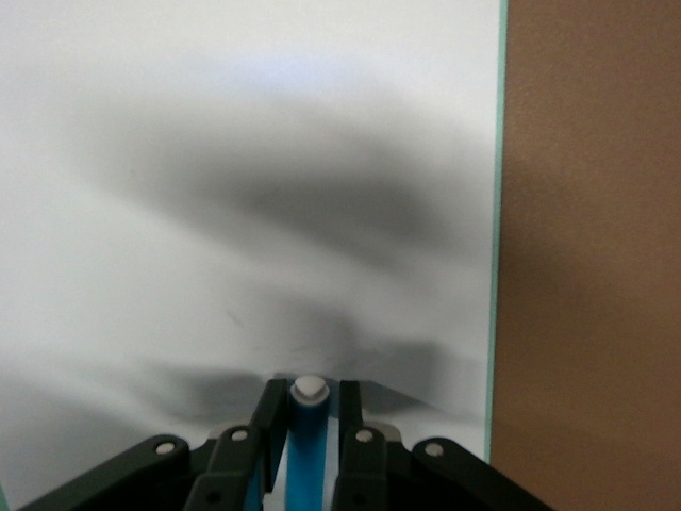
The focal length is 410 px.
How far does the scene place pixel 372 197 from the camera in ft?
0.472

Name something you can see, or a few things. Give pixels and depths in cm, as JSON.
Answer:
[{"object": "clipboard sheet", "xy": [213, 160], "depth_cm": 14.2}, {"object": "blue marker", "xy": [309, 447], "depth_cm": 15.6}]

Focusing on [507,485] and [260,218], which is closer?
[507,485]

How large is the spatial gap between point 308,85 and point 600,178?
10.6cm

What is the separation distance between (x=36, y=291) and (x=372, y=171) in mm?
135

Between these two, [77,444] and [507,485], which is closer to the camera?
[507,485]

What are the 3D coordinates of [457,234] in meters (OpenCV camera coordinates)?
(0.041, -0.008, 0.147)

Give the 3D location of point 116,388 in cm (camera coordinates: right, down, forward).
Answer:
(-9.2, 5.3, 16.6)

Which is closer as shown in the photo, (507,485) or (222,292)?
(507,485)

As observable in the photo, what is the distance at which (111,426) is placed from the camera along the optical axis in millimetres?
171

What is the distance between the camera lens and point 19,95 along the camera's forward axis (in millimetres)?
137

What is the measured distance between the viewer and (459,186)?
0.467 ft

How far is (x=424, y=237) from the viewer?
147mm

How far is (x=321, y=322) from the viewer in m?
0.157

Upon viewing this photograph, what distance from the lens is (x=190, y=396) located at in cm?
16.7

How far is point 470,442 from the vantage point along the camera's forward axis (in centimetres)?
17.0

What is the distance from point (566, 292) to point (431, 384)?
62 millimetres

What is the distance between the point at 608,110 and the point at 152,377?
19.4 cm
